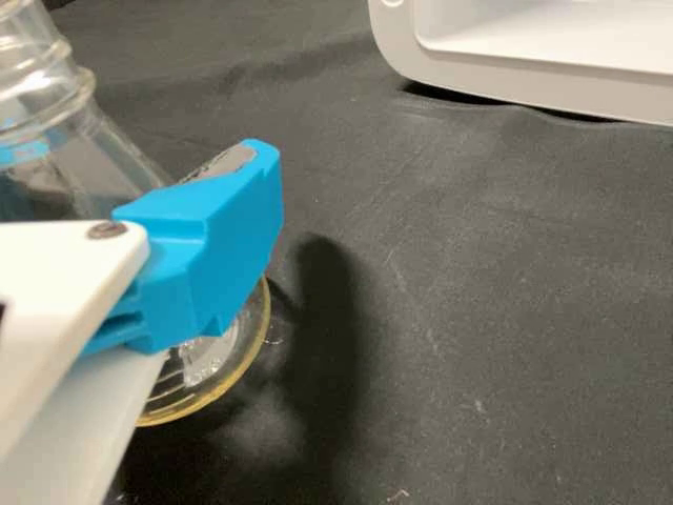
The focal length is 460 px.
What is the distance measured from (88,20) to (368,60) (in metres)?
0.425

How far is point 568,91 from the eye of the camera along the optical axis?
0.243 meters

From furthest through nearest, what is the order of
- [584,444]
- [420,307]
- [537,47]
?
1. [537,47]
2. [420,307]
3. [584,444]

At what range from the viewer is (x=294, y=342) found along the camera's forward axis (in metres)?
0.182

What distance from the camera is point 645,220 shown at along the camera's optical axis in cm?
19.2

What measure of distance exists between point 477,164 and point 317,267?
0.102 metres

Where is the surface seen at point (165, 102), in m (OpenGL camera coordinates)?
(-0.130, 0.118, -0.361)

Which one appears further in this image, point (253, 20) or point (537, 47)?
point (253, 20)

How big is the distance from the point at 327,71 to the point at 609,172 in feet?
0.698

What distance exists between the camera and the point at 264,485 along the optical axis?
146mm

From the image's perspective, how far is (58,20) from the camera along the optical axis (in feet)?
1.990

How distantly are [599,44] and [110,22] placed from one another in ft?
1.754

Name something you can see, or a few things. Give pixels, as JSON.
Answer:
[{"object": "flask", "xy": [42, 126]}]

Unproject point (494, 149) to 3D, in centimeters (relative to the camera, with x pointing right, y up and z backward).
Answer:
(8.6, 5.5, -24.4)

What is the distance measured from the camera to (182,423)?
0.167m

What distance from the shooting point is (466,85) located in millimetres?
276

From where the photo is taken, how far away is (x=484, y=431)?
145mm

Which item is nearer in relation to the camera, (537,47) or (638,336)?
(638,336)
